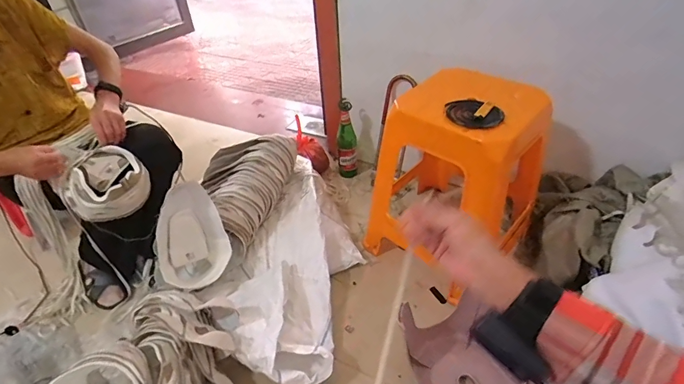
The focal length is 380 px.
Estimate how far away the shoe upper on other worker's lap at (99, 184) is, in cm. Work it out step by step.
Endpoints: (58, 192), (150, 192)
True size ≈ 20.5 cm
Size in the image = 150 − 58 = 92 px
Distance = focal length × true size / size in the image = 380 × 20.5 / 92 = 84.7 cm
